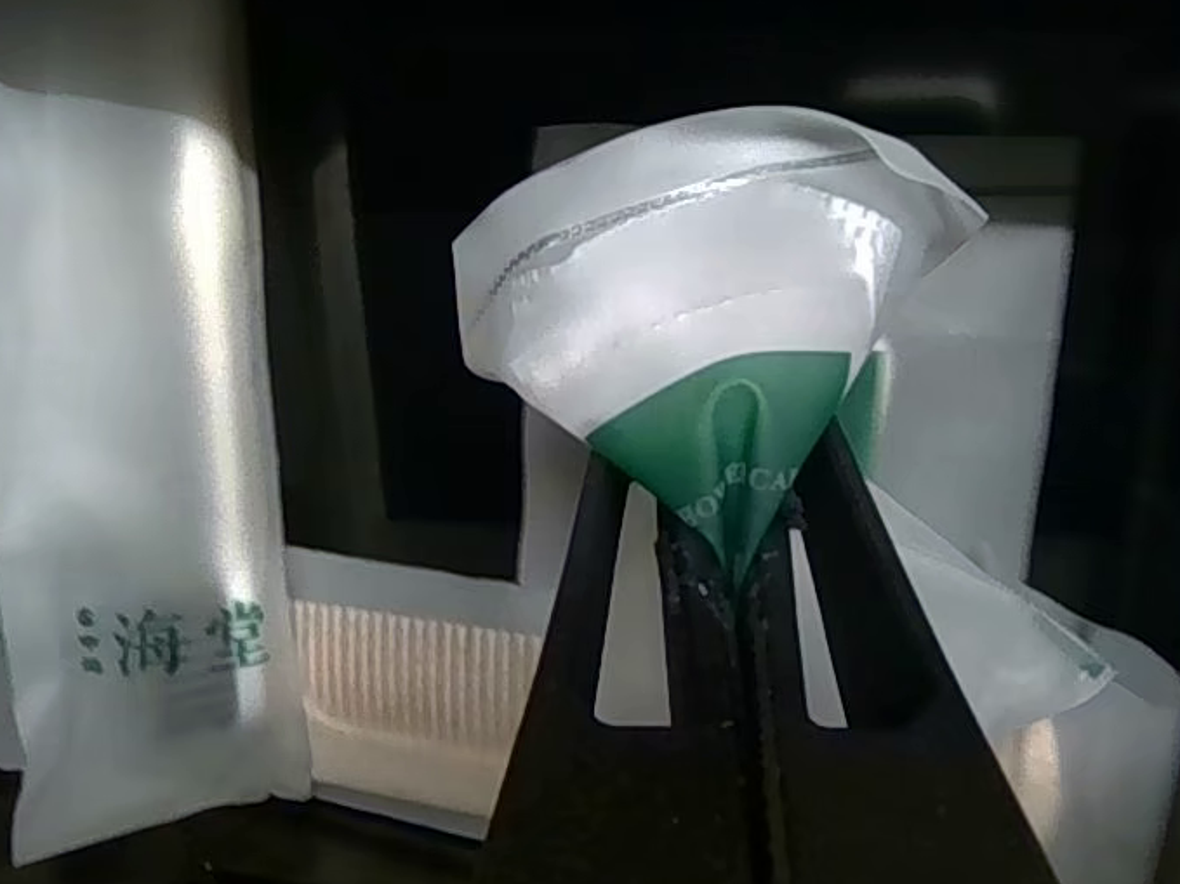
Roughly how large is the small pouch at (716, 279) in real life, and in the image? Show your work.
True size ≈ 4.3 cm
Endpoints: (586, 442), (845, 120)
Apparent size = √((845 - 586)² + (442 - 120)²) = 413 px
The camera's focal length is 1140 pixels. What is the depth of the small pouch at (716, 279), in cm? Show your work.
Distance = focal length × true size / apparent size = 1140 × 4.3 / 413 = 11.9 cm
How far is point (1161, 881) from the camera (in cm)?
11.6
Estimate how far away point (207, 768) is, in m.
0.15
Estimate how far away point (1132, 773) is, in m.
0.12
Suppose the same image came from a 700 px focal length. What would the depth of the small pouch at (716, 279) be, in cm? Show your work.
Distance = focal length × true size / apparent size = 700 × 4.3 / 413 = 7.3 cm
